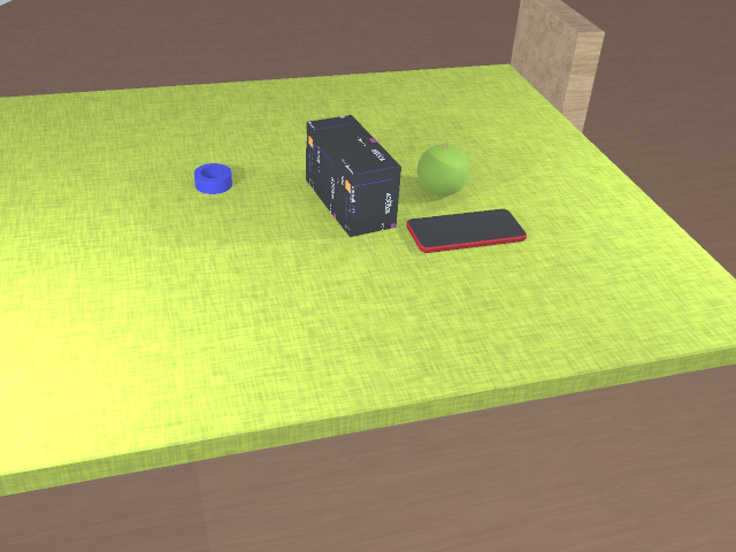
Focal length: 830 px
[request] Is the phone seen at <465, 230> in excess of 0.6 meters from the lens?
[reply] yes
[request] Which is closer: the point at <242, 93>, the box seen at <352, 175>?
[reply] The box seen at <352, 175> is in front.
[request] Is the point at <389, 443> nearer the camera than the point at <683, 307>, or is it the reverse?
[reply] The point at <683, 307> is the nearer one.
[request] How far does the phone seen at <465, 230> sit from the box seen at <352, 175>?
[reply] roughly 0.17 meters
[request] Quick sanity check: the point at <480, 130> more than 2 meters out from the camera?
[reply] no
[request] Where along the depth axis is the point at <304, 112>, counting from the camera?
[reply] Roughly 1.31 meters from the viewpoint.
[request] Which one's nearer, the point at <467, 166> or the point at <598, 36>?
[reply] That's the point at <467, 166>.
